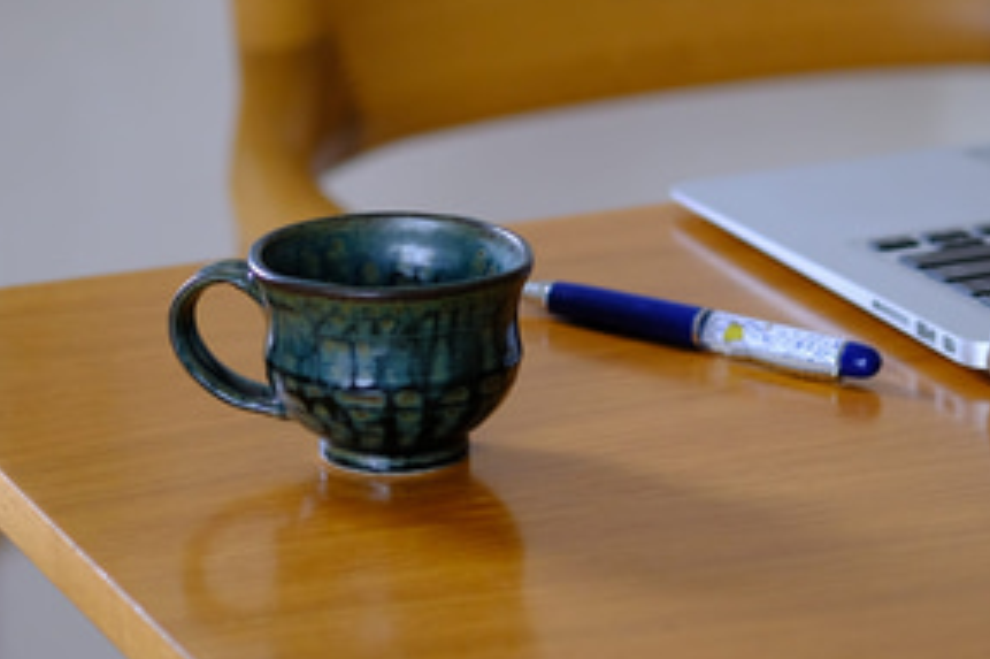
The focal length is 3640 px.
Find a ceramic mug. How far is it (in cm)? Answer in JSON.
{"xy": [370, 332], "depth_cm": 114.2}
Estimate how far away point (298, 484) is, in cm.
116.3
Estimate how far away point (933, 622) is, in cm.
105.7
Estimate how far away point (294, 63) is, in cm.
185.5
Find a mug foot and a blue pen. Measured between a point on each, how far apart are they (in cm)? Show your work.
Mug foot: at (394, 460), depth ~ 116.7 cm
Blue pen: at (708, 329), depth ~ 128.8 cm
Offset in the image plane ~ 11.2 cm
Depth offset = 128.8 - 116.7 = 12.1 cm
Straight-line distance = sqrt(offset in the image plane**2 + depth offset**2) = sqrt(11.2**2 + 12.1**2) = 16.5 cm
